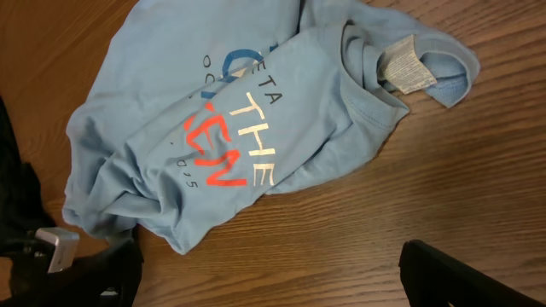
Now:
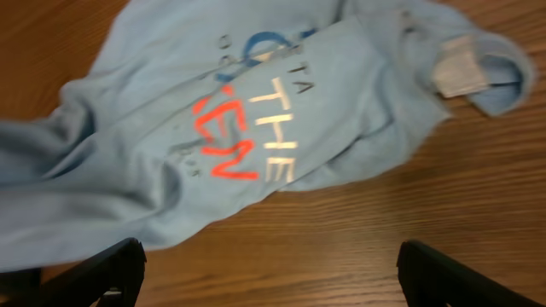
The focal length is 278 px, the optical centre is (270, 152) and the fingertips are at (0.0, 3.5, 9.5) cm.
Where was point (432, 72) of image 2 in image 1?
[382, 73]
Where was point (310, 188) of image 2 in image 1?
[292, 190]
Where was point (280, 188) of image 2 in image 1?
[266, 191]
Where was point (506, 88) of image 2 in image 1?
[456, 79]
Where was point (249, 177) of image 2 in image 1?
[239, 184]
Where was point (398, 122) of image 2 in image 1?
[356, 122]
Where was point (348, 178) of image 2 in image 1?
[324, 178]
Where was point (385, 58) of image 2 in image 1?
[337, 65]
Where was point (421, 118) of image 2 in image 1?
[376, 117]
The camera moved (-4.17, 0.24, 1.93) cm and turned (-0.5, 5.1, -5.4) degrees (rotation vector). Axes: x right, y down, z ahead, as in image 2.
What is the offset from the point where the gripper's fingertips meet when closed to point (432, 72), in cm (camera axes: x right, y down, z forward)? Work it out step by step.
Match in image 1: (382, 73)
Lens distortion: small
With the camera's turn undone = (382, 73) rotated by (0.5, -5.1, 5.4) degrees = (361, 82)
Parallax in x = 361 - 432 = -71 px
Pixels from centre = 361 - 270 = 91 px
Depth = (focal length * move right - pixels from centre * move ahead) / parallax = (278 * (-4.17) - 91 * 1.93) / (-71) = (-1159.26 - 175.63) / (-71) = -1334.89 / (-71) = 18.8 cm
Right of the camera = (x - centre x) * depth / focal length = (432 - 270) * 18.8 / 278 = 11.0 cm
Down from the camera = (y - centre y) * depth / focal length = (72 - 152) * 18.8 / 278 = -5.4 cm
Offset = (right, down, depth) - fingertips = (11.0, -5.4, 18.8) - (0.0, 3.5, 9.5) = (11.0, -8.9, 9.3) cm
Between the fingers? no
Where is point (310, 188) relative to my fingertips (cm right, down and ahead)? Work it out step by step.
Match in image 1: (292, 190)
Lens distortion: small
With the camera's turn undone = (292, 190) rotated by (0.5, -5.1, 5.4) degrees = (264, 188)
Parallax in x = 264 - 310 = -46 px
Pixels from centre = 264 - 270 = -6 px
Depth = (focal length * move right - pixels from centre * move ahead) / parallax = (278 * (-4.17) - (-6) * 1.93) / (-46) = (-1159.26 - (-11.58)) / (-46) = -1147.68 / (-46) = 24.9 cm
Right of the camera = (x - centre x) * depth / focal length = (310 - 270) * 24.9 / 278 = 3.6 cm
Down from the camera = (y - centre y) * depth / focal length = (188 - 152) * 24.9 / 278 = 3.2 cm
Offset = (right, down, depth) - fingertips = (3.6, 3.2, 24.9) - (0.0, 3.5, 9.5) = (3.6, -0.3, 15.4) cm
Between the fingers? no
